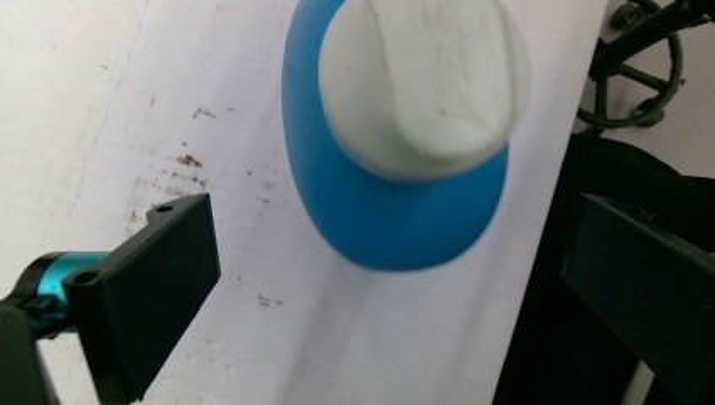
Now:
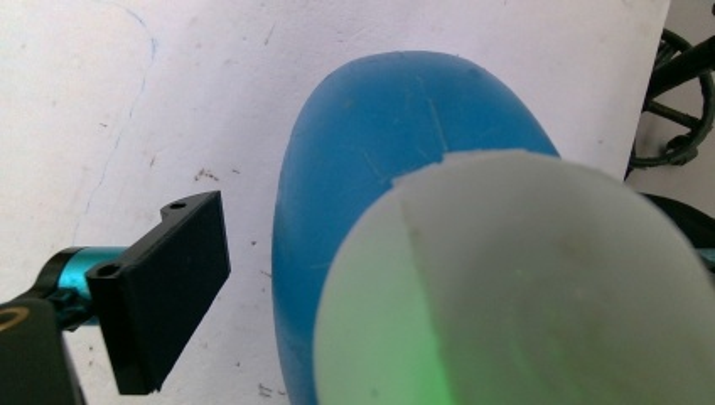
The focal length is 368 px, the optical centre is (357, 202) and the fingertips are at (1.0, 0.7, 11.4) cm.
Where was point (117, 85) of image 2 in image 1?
[114, 29]
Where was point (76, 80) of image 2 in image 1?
[75, 24]
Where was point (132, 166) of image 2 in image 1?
[133, 105]
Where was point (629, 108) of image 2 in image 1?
[583, 52]
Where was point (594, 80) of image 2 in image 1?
[553, 25]
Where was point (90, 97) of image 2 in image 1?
[89, 40]
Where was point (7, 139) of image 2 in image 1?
[12, 80]
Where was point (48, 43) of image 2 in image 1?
out of view
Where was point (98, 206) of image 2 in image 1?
[104, 143]
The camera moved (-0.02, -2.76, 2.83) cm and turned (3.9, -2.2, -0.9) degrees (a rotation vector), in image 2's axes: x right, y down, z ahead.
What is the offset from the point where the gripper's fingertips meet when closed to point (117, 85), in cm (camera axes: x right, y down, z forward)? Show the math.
Same point in image 1: (114, 29)
Lens distortion: small
Corrected for the turn = (114, 29) rotated by (-3.9, 2.2, 0.9) degrees = (143, 59)
Shift in x = 143 - 117 = 26 px
Pixels from centre = 143 - 357 = -214 px
Depth = (focal length * move right - pixels from centre * move ahead) / shift = (368 * (-0.02) - (-214) * 2.83) / 26 = (-7.36 - (-605.62)) / 26 = 598.26 / 26 = 23.0 cm
Right of the camera: about -15.2 cm
Down from the camera: about -7.4 cm
From the fingertips = (right, down, depth) - fingertips = (-15.2, -7.4, 23.0) - (1.0, 0.7, 11.4) = (-16.2, -8.1, 11.6) cm
Would closing now pinch that exact spot? no
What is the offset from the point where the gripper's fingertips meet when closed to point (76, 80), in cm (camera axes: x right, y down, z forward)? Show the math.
Same point in image 1: (75, 24)
Lens distortion: small
Corrected for the turn = (75, 24) rotated by (-3.9, 2.2, 0.9) degrees = (107, 54)
Shift in x = 107 - 76 = 31 px
Pixels from centre = 107 - 357 = -250 px
Depth = (focal length * move right - pixels from centre * move ahead) / shift = (368 * (-0.02) - (-250) * 2.83) / 31 = (-7.36 - (-707.5)) / 31 = 700.14 / 31 = 22.6 cm
Right of the camera: about -17.5 cm
Down from the camera: about -7.6 cm
From the fingertips = (right, down, depth) - fingertips = (-17.5, -7.6, 22.6) - (1.0, 0.7, 11.4) = (-18.5, -8.3, 11.2) cm
Would closing now pinch that exact spot? no
